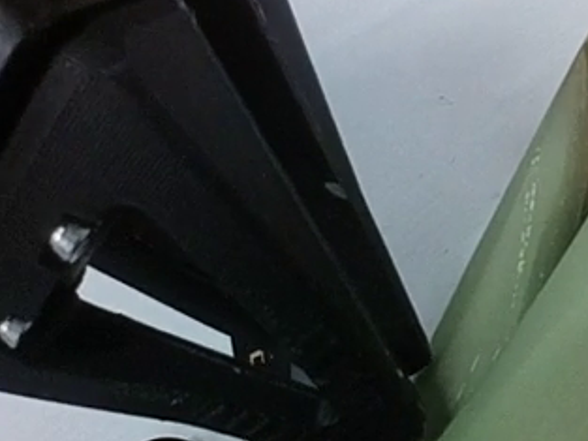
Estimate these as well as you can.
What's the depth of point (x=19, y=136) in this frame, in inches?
2.7in.

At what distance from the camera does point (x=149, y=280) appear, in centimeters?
12.3cm.

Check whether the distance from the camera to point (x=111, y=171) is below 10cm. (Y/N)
Y.

